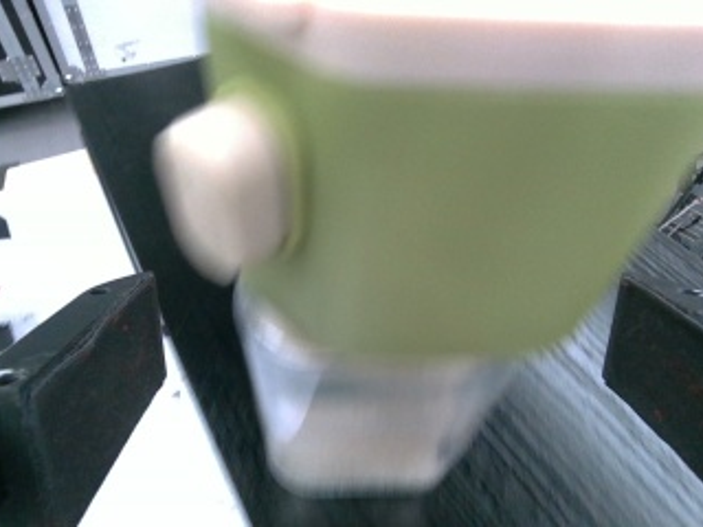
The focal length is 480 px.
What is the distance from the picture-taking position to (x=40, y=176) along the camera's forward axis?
53.9 cm

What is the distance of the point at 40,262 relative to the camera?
451mm

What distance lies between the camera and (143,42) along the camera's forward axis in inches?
66.77

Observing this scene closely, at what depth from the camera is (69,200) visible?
0.511 m

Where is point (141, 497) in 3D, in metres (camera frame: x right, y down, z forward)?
(-0.143, 0.160, 0.319)

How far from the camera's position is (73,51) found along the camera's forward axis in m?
1.592

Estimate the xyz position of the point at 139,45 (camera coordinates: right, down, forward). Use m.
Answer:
(-0.766, -0.790, 1.691)

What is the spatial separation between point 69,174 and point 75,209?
69 millimetres

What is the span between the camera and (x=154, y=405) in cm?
36.2

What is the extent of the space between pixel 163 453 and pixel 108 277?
0.185m

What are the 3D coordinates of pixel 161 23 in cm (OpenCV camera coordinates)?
(-68.2, -86.3, 168.2)

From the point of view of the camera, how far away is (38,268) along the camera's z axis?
445 mm

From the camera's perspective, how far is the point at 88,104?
24.5cm

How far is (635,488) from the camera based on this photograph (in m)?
0.336

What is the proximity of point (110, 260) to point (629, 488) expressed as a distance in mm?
471
